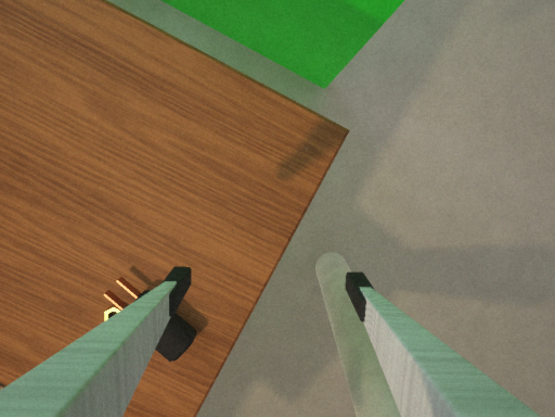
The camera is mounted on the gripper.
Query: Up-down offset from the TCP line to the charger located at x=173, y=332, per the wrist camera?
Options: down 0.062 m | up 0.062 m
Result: down 0.062 m
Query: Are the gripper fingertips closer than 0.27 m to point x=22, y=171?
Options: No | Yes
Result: Yes
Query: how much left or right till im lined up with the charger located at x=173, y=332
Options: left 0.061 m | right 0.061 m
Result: left 0.061 m
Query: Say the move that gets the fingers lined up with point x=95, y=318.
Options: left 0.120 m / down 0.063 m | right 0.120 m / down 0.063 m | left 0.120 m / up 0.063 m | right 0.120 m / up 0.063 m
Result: left 0.120 m / down 0.063 m
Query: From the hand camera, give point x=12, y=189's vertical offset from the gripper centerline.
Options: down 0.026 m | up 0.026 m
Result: up 0.026 m
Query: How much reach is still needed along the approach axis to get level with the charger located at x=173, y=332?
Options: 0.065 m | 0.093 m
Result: 0.065 m
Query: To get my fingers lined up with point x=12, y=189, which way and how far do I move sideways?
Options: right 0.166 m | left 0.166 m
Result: left 0.166 m
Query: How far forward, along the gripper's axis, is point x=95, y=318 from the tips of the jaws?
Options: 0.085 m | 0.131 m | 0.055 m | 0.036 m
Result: 0.085 m
